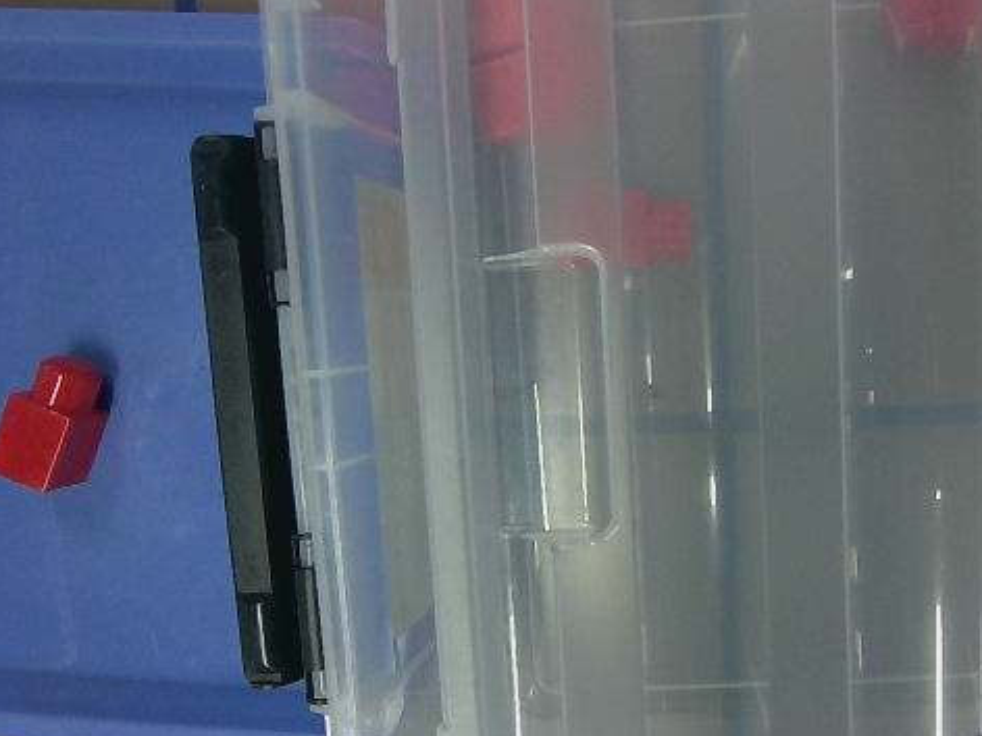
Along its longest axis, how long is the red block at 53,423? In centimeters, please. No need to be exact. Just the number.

6

